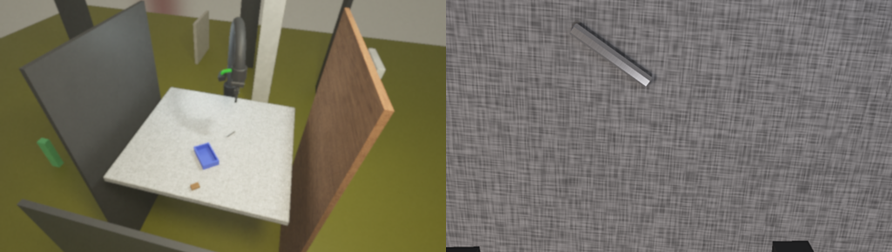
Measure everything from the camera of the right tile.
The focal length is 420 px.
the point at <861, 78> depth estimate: 32.3 centimetres
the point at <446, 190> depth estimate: 35.7 centimetres
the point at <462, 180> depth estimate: 35.4 centimetres
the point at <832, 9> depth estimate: 30.5 centimetres
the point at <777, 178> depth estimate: 35.2 centimetres
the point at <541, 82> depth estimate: 32.5 centimetres
